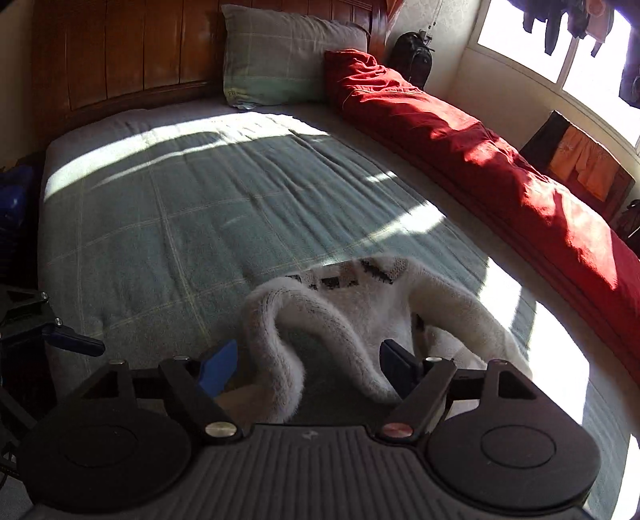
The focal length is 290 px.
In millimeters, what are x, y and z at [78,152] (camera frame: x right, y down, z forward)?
(-554, -292, 508)

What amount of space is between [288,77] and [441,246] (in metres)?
0.77

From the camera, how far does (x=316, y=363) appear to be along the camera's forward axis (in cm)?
30.9

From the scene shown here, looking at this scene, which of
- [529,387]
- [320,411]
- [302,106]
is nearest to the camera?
[529,387]

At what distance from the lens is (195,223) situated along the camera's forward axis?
1.356 feet

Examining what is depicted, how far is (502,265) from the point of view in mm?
521

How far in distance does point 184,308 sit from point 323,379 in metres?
0.17

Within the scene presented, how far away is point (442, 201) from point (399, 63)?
123.4cm

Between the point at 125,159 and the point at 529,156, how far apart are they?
1.81 m

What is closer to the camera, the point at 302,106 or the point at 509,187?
the point at 509,187

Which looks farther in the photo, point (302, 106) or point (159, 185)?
point (302, 106)

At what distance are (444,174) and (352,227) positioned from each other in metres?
0.38

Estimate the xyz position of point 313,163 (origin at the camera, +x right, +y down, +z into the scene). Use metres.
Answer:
(0.007, -0.240, 0.615)

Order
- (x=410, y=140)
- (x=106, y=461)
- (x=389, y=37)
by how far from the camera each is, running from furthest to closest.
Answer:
(x=389, y=37) → (x=410, y=140) → (x=106, y=461)

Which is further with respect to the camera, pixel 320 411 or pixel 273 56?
pixel 273 56

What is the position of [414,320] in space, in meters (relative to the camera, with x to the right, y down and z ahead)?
(0.126, 0.055, 0.341)

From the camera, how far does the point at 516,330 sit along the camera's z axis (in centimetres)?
40.5

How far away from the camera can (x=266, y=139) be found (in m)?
0.67

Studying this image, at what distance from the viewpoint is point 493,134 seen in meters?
0.84

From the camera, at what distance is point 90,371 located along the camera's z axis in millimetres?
238

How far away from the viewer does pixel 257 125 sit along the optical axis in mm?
728

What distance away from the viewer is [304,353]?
31.4cm

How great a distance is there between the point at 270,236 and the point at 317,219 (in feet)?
0.31
